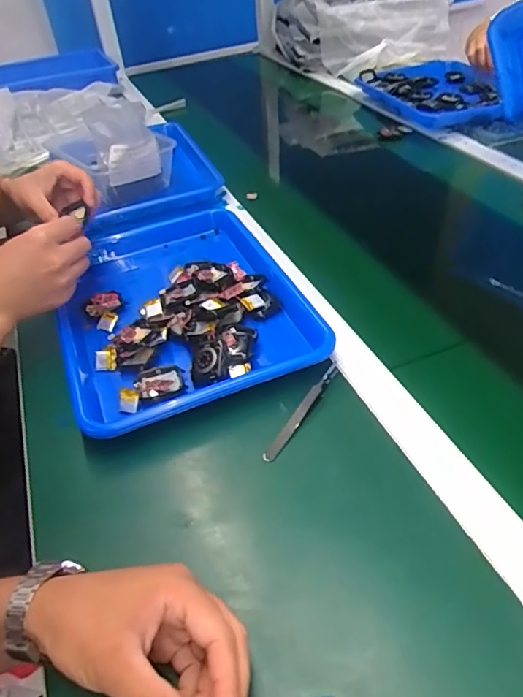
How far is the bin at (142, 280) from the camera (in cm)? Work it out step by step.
Opposite edges: (75, 420), (330, 327)
Actual size ≈ 31.5 cm
Apparent size = √((330 − 75)² + (420 − 327)²) = 271 px
Focal length ≈ 520 px
Depth = focal length × actual size ÷ apparent size = 520 × 31.5 ÷ 271 = 60.4 cm
